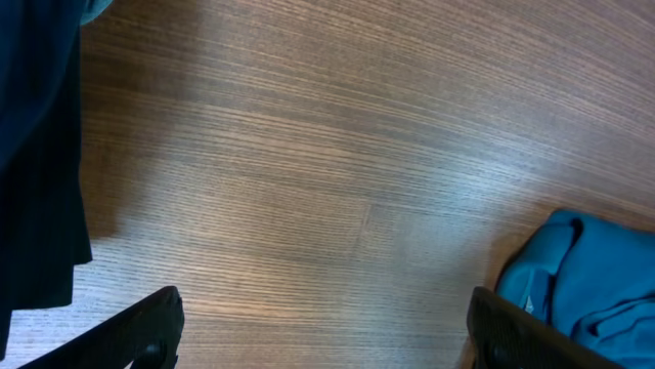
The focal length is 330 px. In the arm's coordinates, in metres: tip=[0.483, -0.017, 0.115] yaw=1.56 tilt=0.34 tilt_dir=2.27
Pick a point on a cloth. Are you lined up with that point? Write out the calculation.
Cloth: at (578, 277)
Going straight down, the gripper lands at: (276, 192)
Gap right in the image ≈ 0.247 m
Gap up in the image ≈ -0.081 m
Image right, in the arm's axes = (cos(yaw), sin(yaw)) = (cos(1.56), sin(1.56)) = (0.011, 1.000)
Image up, in the arm's axes = (-sin(yaw), cos(yaw)) = (-1.000, 0.011)
Move = gap right · image right + gap up · image up = 0.247 · (0.011, 1.000) + (-0.081) · (-1.000, 0.011) = (0.084, 0.246) m
Target = tip + move = (0.483, -0.017) + (0.084, 0.246) = (0.567, 0.229) m
Distance to move = √(0.084² + 0.246²) = 0.260 m
Lined up (within 0.02 m)? 0.260 ≥ 0.02, so no
